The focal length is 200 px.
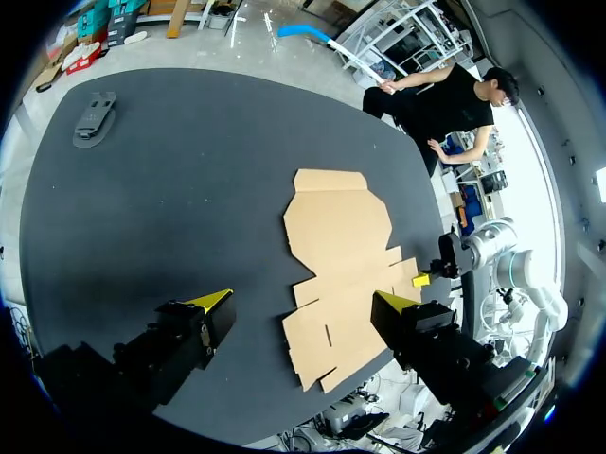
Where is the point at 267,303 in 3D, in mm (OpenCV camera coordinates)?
(-51, 111, 255)

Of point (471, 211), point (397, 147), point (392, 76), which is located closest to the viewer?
point (397, 147)

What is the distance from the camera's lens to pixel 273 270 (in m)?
0.272

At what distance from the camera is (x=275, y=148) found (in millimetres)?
324

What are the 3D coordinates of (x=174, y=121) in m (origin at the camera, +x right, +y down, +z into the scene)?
(-0.203, -0.158, 0.235)

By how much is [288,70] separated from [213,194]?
1.981m

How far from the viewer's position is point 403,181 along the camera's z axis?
1.802ft

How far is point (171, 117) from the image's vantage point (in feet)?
0.762

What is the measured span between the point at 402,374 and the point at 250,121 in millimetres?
2394

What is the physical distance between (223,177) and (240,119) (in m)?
0.118

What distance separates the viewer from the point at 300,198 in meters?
0.324

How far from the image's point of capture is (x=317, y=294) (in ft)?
0.979

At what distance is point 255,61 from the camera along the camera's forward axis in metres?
1.372

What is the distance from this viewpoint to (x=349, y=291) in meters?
0.335

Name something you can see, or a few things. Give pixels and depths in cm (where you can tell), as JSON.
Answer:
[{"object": "dark grey phone stand", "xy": [93, 118]}, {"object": "box", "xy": [346, 255], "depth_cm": 34.8}]

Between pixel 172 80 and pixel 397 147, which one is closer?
pixel 172 80

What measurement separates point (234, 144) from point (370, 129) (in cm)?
41.5

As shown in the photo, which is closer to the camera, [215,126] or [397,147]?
[215,126]
